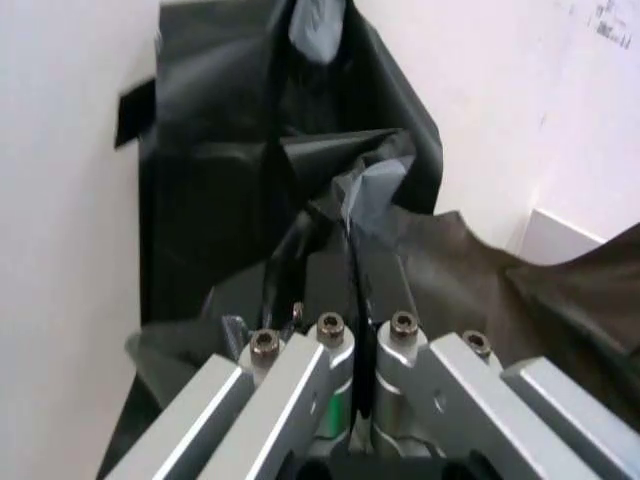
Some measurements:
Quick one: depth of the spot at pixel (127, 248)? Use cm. About 32.5 centimeters.
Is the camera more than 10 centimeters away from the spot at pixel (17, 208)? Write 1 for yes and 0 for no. 1
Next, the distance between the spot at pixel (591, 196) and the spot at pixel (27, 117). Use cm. About 93.3 centimeters.
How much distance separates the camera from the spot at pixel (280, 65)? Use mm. About 281 millimeters.
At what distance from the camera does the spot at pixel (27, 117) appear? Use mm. About 261 millimeters.
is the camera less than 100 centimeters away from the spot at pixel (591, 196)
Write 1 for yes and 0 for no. 1
